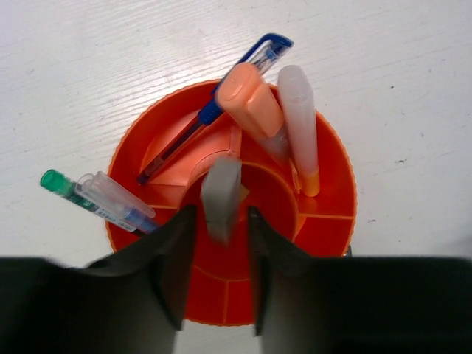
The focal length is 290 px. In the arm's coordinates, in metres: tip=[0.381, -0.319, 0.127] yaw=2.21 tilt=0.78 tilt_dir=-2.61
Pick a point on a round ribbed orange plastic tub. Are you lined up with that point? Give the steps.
Round ribbed orange plastic tub: at (318, 223)
Spot straight below the gripper: (220, 212)
Gap right in the picture: about 0.071 m
Gap up in the picture: about -0.018 m
Picture right, in the arm's axes = (cos(yaw), sin(yaw)) = (cos(2.21), sin(2.21)) = (-0.597, 0.803)
Picture up, in the arm's axes = (-sin(yaw), cos(yaw)) = (-0.803, -0.597)
Move = gap right * picture right + gap up * picture up = 0.071 * (-0.597, 0.803) + (-0.018) * (-0.803, -0.597) = (-0.028, 0.068) m
Target = tip + move = (0.381, -0.319) + (-0.028, 0.068) = (0.353, -0.251) m
Distance to move = sqrt((-0.028)^2 + 0.068^2) = 0.074 m
Lined up (within 0.02 m)? 0.074 >= 0.02, so no
